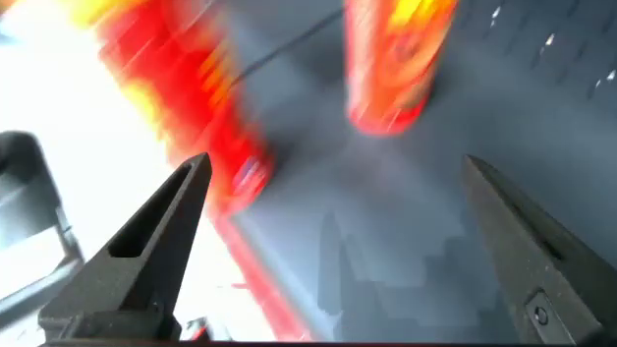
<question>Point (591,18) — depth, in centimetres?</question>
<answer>23.3</answer>
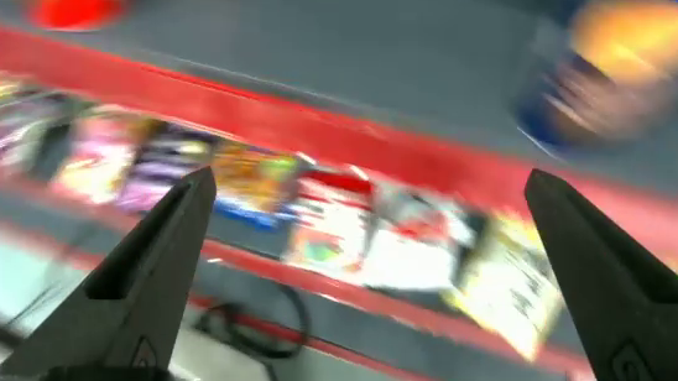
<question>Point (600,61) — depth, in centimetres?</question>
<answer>18.9</answer>
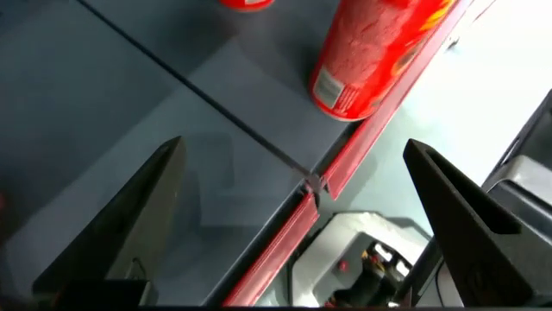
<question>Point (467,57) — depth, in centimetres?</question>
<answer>155.8</answer>
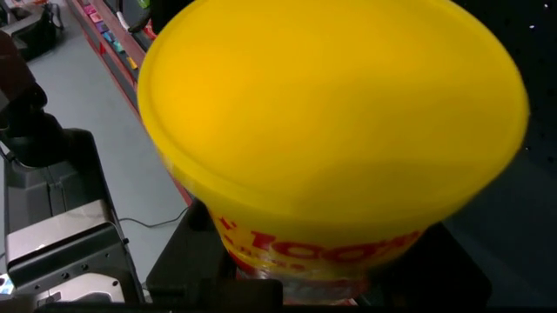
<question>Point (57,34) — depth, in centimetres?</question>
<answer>241.3</answer>
